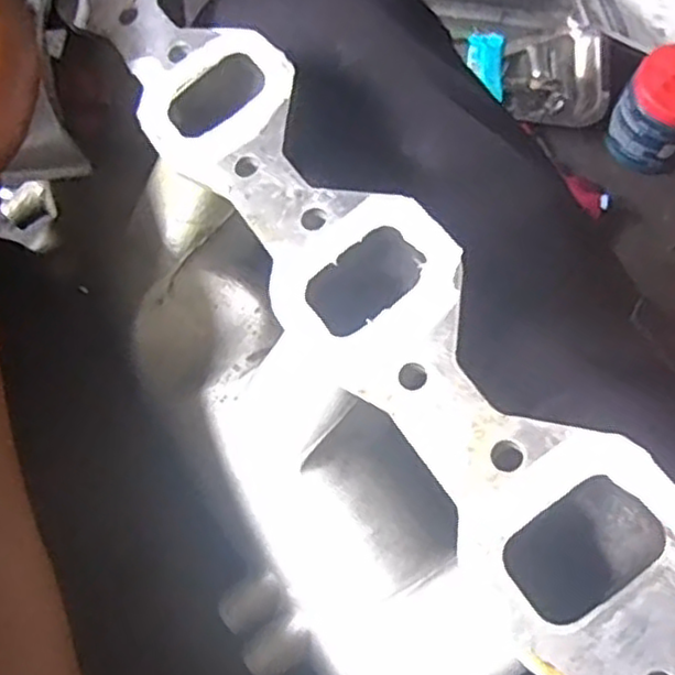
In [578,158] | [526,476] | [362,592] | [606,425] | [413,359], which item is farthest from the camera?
[578,158]

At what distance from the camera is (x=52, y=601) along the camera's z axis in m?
0.241

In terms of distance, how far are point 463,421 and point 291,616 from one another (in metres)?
0.108

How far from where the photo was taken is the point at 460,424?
0.221 meters

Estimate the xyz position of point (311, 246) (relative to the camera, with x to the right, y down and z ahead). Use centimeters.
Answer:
(-0.9, -3.1, 26.0)

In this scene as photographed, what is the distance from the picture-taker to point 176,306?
32.7 cm

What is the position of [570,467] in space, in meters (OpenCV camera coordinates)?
(0.065, 0.036, 0.208)

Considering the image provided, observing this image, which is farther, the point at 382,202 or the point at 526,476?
the point at 382,202

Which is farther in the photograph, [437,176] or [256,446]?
[437,176]

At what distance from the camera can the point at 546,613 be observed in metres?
0.199

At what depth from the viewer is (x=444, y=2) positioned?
910mm

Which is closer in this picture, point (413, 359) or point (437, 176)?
point (413, 359)

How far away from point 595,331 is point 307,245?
0.143 metres

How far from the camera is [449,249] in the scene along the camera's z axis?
0.798 feet

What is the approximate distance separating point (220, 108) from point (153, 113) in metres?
0.028

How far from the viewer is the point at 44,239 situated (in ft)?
1.226

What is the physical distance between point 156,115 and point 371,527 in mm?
181

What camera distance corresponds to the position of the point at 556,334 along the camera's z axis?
0.325 meters

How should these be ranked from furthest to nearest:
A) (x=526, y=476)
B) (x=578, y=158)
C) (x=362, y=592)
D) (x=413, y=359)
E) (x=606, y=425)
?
(x=578, y=158)
(x=606, y=425)
(x=362, y=592)
(x=413, y=359)
(x=526, y=476)

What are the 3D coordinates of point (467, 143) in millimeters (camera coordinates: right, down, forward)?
(58, -85, 334)

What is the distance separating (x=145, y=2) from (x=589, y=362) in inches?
9.69

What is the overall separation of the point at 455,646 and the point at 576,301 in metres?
0.163

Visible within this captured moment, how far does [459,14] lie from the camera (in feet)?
2.982
